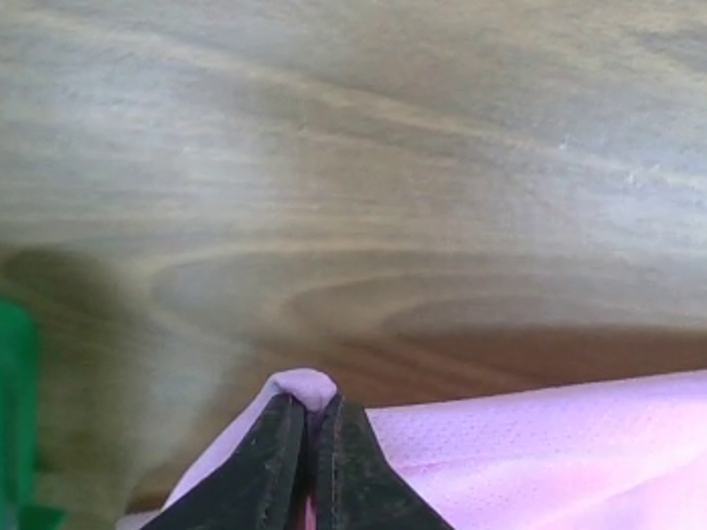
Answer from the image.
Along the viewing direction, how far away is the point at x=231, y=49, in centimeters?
Maybe 18.3 cm.
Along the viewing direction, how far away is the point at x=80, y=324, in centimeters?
Maybe 19.2 cm.
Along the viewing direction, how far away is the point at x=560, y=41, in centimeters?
Maybe 18.6 cm.
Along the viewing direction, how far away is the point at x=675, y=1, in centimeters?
Maybe 18.5 cm.
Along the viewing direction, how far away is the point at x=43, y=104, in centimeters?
Maybe 18.4 cm.
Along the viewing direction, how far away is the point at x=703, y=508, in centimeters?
Maybe 20.5 cm.
